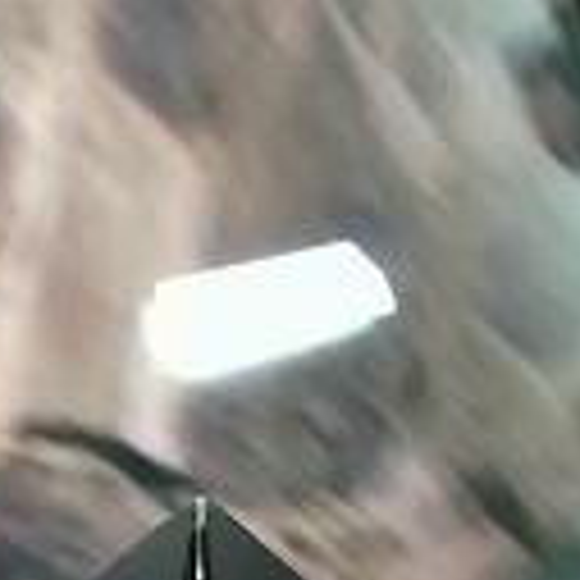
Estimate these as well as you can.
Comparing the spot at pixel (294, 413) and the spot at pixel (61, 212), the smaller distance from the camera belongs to the spot at pixel (61, 212).
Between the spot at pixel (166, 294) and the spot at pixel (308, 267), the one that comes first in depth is the spot at pixel (166, 294).
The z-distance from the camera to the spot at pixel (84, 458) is 46.9 cm.
